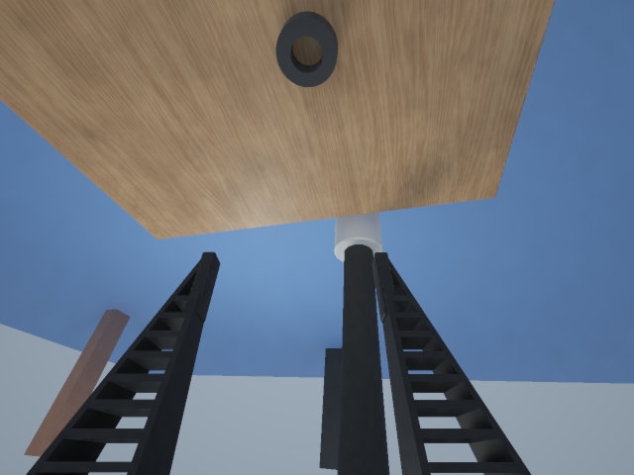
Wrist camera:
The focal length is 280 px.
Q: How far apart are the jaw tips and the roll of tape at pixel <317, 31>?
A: about 23.7cm
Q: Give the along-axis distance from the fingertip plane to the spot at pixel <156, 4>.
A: about 26.4cm
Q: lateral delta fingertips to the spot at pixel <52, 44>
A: left 27.3cm
